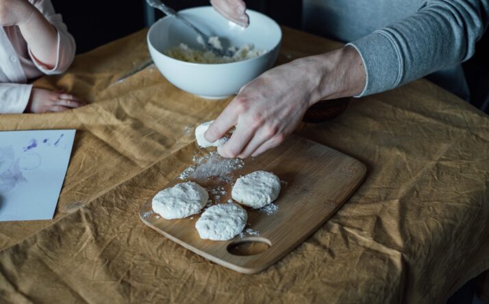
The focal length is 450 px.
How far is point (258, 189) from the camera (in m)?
0.875
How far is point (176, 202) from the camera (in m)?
0.854
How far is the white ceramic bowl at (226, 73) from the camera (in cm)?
125.8
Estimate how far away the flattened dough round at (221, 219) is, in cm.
81.0
